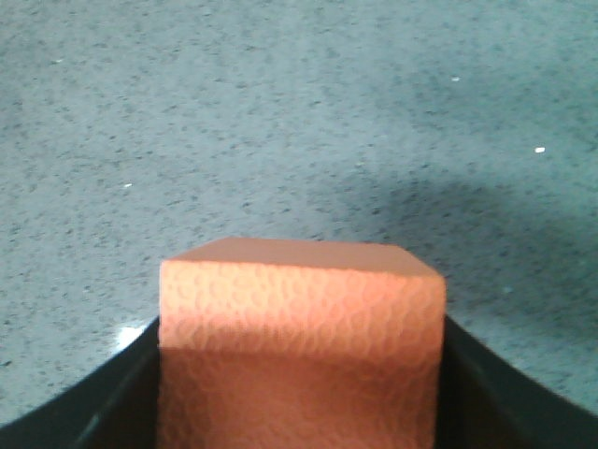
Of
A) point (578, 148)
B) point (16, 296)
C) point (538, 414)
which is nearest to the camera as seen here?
point (538, 414)

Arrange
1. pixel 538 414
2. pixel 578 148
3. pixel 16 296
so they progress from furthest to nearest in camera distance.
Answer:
pixel 16 296 > pixel 578 148 > pixel 538 414

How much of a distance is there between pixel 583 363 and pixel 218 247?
0.210 meters

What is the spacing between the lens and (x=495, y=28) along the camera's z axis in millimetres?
258

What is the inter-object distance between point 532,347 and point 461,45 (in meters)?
0.166

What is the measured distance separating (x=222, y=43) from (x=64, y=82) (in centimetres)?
10.6

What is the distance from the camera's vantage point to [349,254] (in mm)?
114

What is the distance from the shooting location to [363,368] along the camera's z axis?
9.0 cm

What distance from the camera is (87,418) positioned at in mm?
69

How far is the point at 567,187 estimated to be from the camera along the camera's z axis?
9.60 inches

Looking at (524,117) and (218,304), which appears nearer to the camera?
(218,304)

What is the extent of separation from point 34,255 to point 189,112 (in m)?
0.131

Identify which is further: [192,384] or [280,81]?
[280,81]

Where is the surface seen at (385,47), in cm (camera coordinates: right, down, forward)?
(5.2, -9.6, 26.6)

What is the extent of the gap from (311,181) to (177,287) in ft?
0.591

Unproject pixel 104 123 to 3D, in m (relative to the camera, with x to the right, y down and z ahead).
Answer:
(-0.120, -0.056, 0.289)

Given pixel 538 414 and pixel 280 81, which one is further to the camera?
pixel 280 81

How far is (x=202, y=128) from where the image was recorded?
10.97 inches

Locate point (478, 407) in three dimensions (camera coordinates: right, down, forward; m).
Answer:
(0.031, 0.032, 0.078)

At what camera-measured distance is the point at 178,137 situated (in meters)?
0.280

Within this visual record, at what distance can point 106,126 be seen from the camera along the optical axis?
0.288 metres

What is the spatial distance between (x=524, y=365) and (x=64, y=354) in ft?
0.847

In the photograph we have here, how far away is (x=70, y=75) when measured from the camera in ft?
0.970
